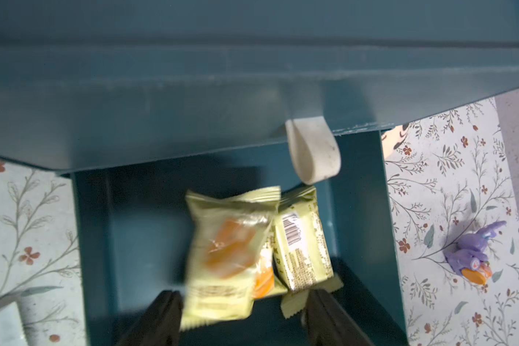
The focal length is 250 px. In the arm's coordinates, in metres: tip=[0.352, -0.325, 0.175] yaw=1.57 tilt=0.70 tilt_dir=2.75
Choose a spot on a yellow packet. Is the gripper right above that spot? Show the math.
Yellow packet: pixel (224, 250)
Spot straight below the gripper: (217, 265)
Gap right in the picture ~ 0.004 m
Gap up in the picture ~ 0.008 m
Picture right, in the arm's axes = (cos(yaw), sin(yaw)) = (cos(1.57), sin(1.57)) = (0.001, 1.000)
Picture up, in the arm's axes = (-sin(yaw), cos(yaw)) = (-1.000, 0.001)
Move = gap right * picture right + gap up * picture up = 0.004 * (0.001, 1.000) + 0.008 * (-1.000, 0.001) = (-0.008, 0.004) m
New position = tip + move = (0.352, -0.325) + (-0.008, 0.004) = (0.344, -0.321) m
Length of the move = sqrt((-0.008)**2 + 0.004**2) = 0.009 m
Lined up (within 0.02 m)? 0.009 < 0.02, so yes
